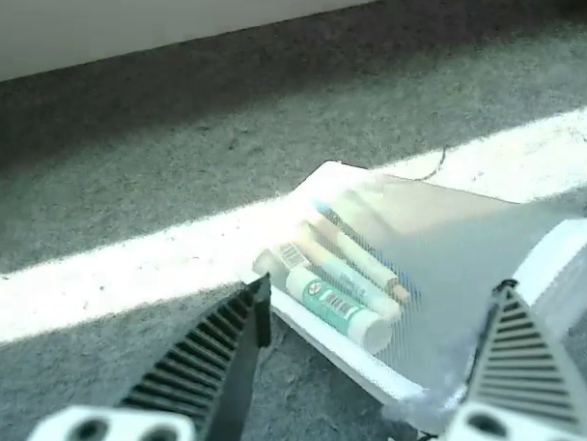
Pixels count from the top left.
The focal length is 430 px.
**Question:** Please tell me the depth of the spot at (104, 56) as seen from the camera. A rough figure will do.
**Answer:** Estimated at 17 in.

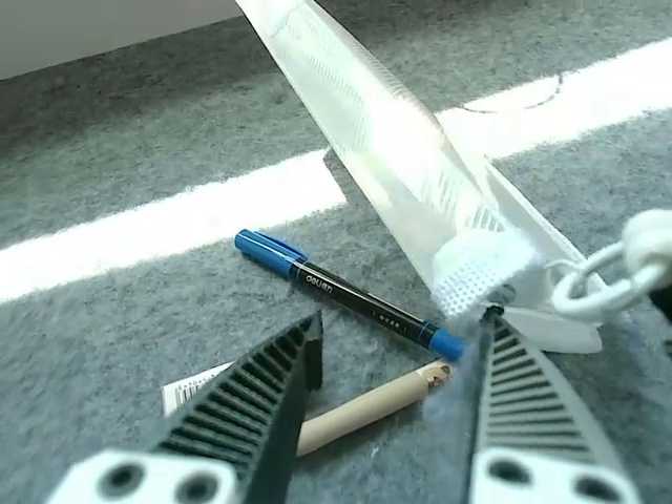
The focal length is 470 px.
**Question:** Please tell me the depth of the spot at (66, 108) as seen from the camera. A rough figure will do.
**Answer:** Estimated at 14 in.

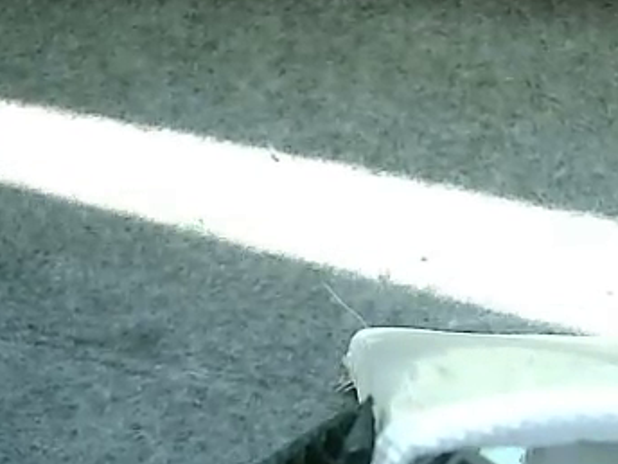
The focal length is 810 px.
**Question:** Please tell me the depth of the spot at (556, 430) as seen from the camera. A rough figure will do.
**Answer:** Estimated at 4 in.

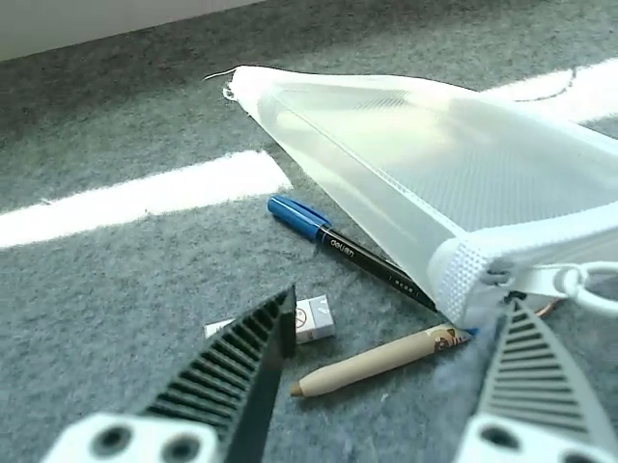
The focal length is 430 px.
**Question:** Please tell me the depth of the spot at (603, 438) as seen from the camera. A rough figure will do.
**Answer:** Estimated at 3 in.

